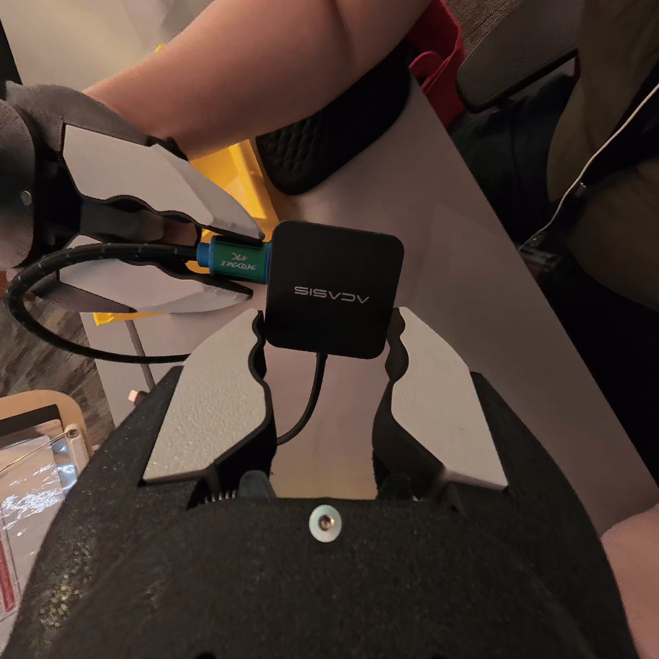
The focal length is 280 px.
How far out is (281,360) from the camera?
375 mm

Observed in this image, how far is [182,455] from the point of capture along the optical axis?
64 millimetres

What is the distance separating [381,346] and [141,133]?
0.449 ft

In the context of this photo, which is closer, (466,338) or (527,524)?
(527,524)

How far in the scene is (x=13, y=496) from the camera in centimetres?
32.5

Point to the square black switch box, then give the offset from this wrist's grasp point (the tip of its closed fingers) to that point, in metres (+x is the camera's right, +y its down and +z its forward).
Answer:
[335, 289], offset (0.004, -0.010, -0.018)

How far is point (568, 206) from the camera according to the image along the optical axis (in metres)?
0.282

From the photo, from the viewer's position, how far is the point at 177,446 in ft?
0.215

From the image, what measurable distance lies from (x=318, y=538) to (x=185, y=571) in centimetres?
2.2

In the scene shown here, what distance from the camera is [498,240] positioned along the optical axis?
0.837ft

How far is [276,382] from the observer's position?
38.2 centimetres

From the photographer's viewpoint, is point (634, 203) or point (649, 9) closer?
point (649, 9)

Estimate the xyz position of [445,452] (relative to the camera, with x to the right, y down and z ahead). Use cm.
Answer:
(2.7, 2.9, 6.6)

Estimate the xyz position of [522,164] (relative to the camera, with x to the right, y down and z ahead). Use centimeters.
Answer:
(24.5, -20.9, 35.0)

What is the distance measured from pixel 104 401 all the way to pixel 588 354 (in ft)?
8.563

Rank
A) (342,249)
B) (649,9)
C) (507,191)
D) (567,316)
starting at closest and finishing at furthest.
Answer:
(342,249) → (649,9) → (567,316) → (507,191)

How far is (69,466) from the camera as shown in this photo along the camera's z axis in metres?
0.359
